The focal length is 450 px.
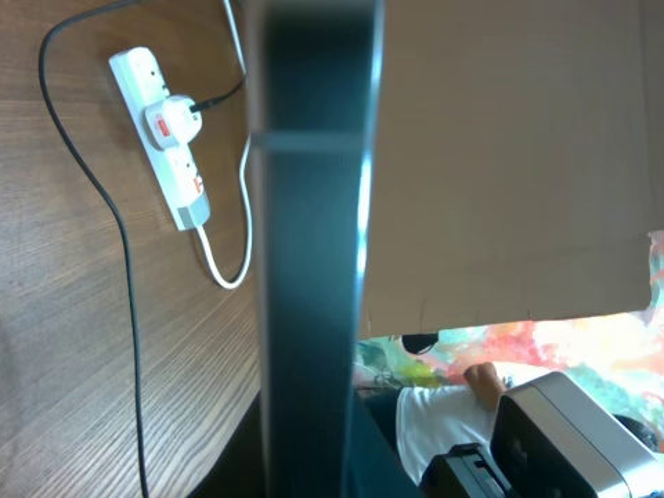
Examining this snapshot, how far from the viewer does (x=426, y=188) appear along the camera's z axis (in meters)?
0.875

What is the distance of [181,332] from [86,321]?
0.143 meters

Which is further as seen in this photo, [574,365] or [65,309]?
[574,365]

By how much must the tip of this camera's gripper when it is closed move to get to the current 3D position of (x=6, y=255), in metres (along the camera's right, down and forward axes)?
(-0.233, -0.029, 0.218)

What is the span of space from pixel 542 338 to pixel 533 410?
2.558m

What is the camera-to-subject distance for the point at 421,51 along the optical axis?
806 mm

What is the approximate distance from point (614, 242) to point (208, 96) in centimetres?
78.8

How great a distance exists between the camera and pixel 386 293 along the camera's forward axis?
3.126ft

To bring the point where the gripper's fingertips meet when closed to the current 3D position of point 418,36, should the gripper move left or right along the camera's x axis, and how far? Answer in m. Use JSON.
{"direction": "right", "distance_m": 0.158}

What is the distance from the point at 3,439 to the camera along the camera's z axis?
11.53 inches

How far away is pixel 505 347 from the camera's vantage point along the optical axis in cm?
246.0

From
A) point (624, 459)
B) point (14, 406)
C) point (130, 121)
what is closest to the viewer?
point (624, 459)

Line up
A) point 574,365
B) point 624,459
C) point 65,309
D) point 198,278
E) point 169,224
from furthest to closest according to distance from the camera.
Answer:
point 574,365 > point 198,278 > point 169,224 > point 65,309 > point 624,459

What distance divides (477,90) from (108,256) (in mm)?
688

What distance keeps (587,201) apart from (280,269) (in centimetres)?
94.9

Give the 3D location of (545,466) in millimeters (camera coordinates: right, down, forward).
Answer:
(66, 68, 142)

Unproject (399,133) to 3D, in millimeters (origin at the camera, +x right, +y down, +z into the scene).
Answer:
(124, -216, 847)

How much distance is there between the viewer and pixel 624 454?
0.129 meters

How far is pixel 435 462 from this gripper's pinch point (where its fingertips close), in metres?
0.128

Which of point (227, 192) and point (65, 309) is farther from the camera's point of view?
point (227, 192)

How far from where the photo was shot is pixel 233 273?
0.650 metres

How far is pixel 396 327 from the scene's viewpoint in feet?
3.207

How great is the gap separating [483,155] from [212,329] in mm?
587

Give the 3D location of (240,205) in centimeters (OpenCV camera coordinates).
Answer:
(-14.6, -6.9, 70.4)

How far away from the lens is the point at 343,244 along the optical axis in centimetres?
5.1

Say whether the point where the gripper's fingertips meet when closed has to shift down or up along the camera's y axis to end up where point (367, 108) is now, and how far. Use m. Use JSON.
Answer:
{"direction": "up", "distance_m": 0.049}

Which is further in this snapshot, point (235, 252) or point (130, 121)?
point (235, 252)
